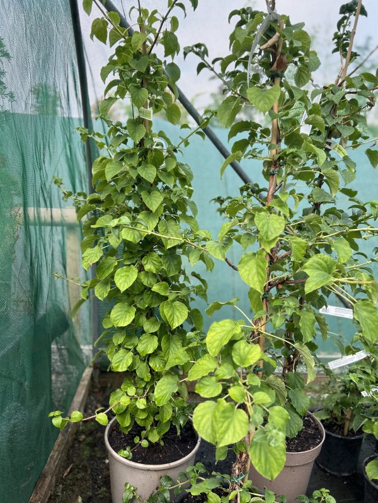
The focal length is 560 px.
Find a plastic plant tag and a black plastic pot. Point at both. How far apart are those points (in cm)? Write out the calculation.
Plastic plant tag: pixel (304, 117), depth ≈ 172.1 cm
Black plastic pot: pixel (339, 454), depth ≈ 214.1 cm
Difference in the image plane ≈ 120.7 cm
Depth difference = 214.1 - 172.1 = 42.0 cm
Distance = sqrt(difference in the image plane^2 + depth difference^2) = sqrt(120.7^2 + 42.0^2) = 127.8 cm
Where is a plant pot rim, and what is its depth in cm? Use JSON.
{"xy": [142, 464], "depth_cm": 176.7}
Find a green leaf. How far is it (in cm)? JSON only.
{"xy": [220, 422], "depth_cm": 124.0}
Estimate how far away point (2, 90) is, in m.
1.557
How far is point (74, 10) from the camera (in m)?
2.057
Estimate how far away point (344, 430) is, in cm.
211.3
